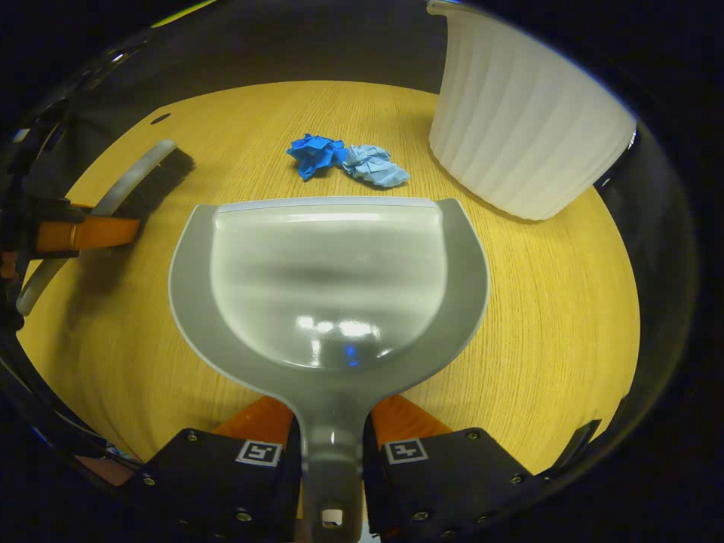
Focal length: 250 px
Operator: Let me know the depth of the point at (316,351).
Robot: 13.7 centimeters.
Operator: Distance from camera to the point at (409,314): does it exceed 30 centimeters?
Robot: Nope.
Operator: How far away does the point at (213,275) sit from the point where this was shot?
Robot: The depth is 14.6 centimeters.
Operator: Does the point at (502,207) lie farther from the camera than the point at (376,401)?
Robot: Yep.
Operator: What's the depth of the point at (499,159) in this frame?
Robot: The point at (499,159) sits about 15.3 centimeters away.
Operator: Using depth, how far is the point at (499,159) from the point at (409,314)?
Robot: It comes to 15.7 centimeters.
